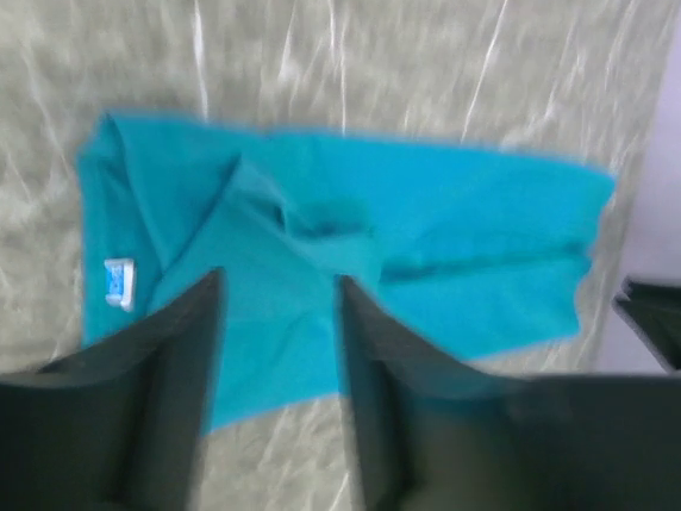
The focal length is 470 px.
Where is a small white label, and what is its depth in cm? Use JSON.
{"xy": [122, 269], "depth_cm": 27.6}
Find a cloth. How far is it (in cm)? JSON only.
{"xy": [468, 240], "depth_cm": 45.2}
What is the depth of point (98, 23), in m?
0.245
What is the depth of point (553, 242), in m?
0.539
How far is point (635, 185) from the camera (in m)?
0.636
